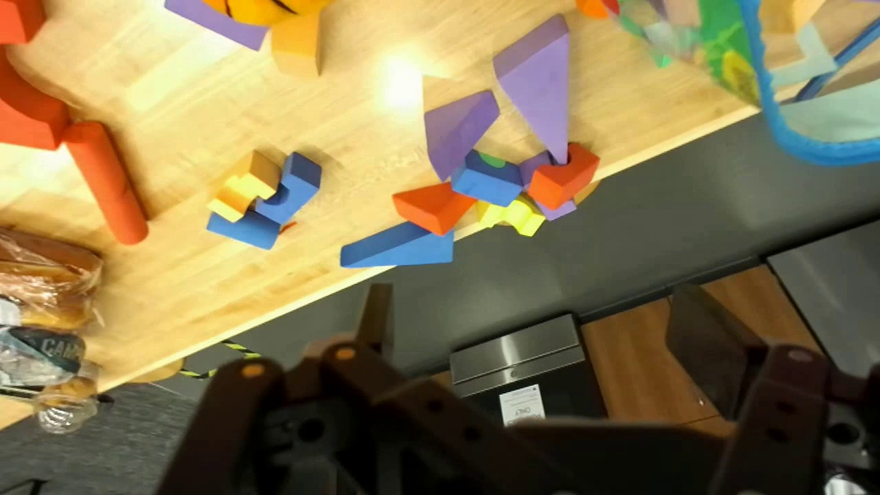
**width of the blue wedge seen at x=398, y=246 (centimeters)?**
5.1 centimeters

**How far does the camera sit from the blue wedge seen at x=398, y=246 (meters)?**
0.640 meters

